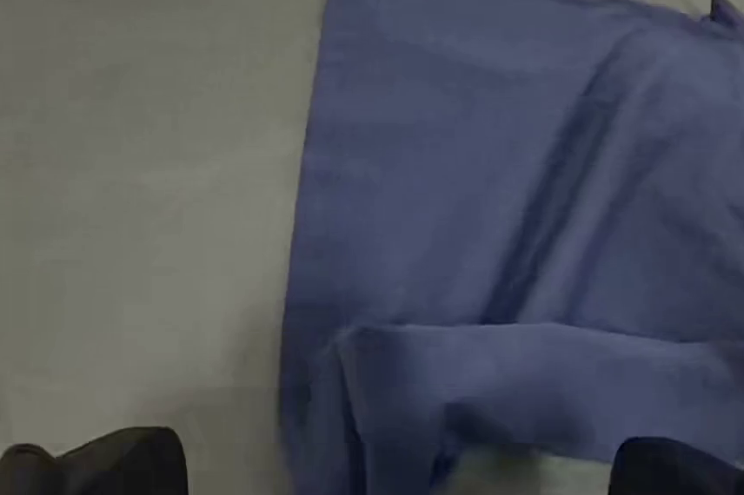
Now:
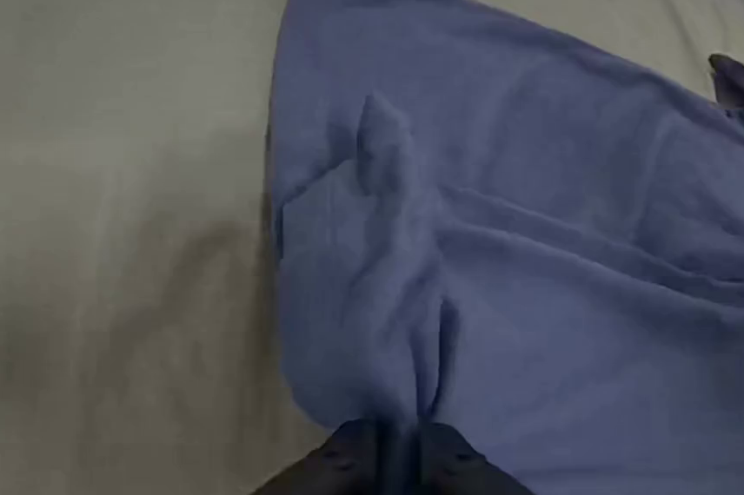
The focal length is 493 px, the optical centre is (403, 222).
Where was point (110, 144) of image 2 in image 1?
[179, 161]
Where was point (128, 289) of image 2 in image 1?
[195, 262]
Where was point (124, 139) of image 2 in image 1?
[190, 156]
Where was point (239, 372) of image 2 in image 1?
[291, 319]
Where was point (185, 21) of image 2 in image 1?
[235, 70]
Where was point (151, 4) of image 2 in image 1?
[205, 61]
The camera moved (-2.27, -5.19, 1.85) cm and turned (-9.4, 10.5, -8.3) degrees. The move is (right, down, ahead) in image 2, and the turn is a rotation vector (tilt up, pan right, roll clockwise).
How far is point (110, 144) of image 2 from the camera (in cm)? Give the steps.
In image 1: (179, 161)
Lens distortion: too large to triangulate
Estimated depth: about 17.6 cm
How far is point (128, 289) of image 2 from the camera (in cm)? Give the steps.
In image 1: (195, 262)
Lens distortion: too large to triangulate
Estimated depth: about 15.4 cm
